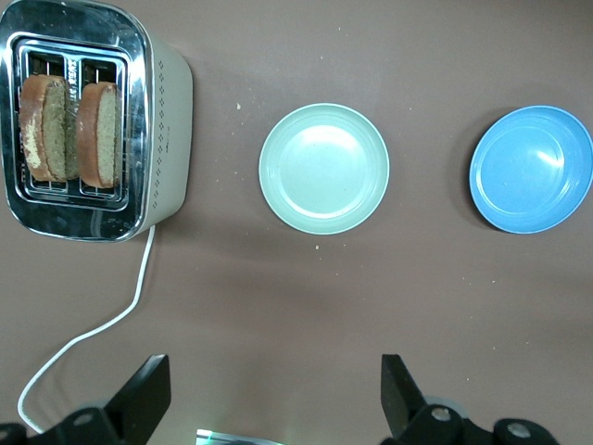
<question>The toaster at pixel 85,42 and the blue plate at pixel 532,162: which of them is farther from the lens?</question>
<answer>The blue plate</answer>
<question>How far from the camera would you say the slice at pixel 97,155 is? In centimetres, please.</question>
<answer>Approximately 34.5 centimetres</answer>
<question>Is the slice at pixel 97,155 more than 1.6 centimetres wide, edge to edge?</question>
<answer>Yes</answer>
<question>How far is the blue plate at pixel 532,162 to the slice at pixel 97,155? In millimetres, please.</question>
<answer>Approximately 609 millimetres</answer>
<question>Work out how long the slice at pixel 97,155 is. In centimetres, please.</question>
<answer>Approximately 9.9 centimetres</answer>
